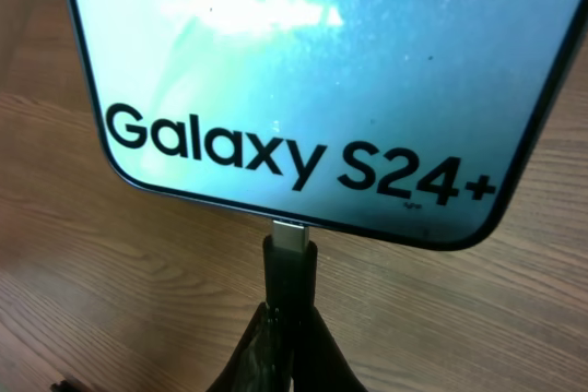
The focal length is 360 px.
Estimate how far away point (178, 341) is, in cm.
44.3
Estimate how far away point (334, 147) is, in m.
0.058
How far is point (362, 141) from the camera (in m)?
0.057
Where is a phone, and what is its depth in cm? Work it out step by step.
Position in the image: (336, 114)
Endpoints: (97, 124), (542, 124)
Span in pixels = 542 - 97 = 445 px
Real span: about 7.5 cm
Depth = focal length * real span / span in pixels = 360 * 7.5 / 445 = 6.1 cm
